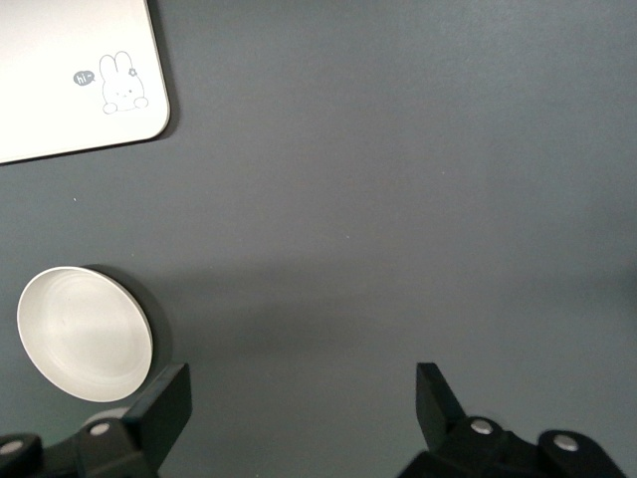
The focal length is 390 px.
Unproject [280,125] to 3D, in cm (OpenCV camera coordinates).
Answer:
(-4.5, -12.6, 42.5)

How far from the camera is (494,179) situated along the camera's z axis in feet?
1.323

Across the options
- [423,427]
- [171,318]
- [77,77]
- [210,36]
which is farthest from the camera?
[171,318]

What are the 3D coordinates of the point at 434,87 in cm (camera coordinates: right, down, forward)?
(11.5, -15.6, 39.0)

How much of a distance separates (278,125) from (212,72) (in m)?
0.093

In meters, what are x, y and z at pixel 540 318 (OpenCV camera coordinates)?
(0.249, 0.088, 0.433)

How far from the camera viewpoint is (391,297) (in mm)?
455

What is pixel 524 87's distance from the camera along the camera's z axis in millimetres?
377

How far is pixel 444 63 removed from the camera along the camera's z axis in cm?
38.3

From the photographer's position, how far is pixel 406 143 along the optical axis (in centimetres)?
40.8

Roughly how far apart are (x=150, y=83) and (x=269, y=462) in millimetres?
524

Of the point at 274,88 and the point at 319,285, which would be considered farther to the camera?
the point at 319,285

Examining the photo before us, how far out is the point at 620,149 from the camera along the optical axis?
1.237ft

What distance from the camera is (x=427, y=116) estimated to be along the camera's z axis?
398 mm

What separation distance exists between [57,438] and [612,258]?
0.812 metres

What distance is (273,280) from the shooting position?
0.474 metres

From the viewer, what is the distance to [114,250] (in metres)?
0.500

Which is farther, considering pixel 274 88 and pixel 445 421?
pixel 274 88

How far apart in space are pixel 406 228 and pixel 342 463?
1.124ft

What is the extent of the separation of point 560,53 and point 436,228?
20.4 cm

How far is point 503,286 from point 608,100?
210 millimetres

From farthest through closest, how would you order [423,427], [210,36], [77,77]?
[77,77] > [210,36] > [423,427]

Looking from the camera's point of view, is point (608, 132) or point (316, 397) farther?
point (316, 397)
